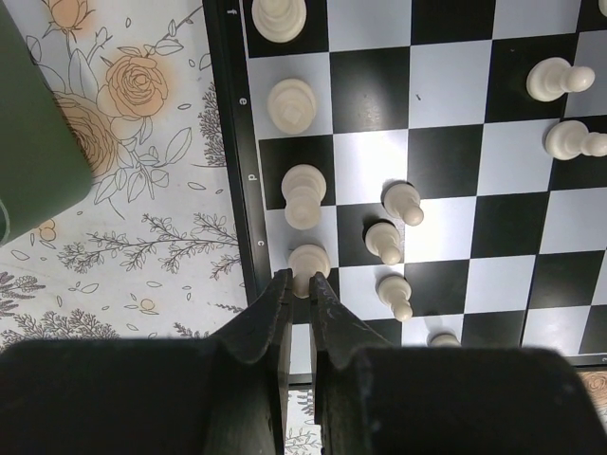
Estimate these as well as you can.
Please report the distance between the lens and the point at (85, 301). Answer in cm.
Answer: 20.7 cm
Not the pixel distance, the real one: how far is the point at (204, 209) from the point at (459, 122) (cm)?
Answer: 12.5 cm
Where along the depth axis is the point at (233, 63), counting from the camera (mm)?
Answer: 146 mm
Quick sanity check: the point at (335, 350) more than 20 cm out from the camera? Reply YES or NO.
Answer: NO
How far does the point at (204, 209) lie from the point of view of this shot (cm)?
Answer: 18.6 cm
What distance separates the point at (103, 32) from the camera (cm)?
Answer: 15.6 cm
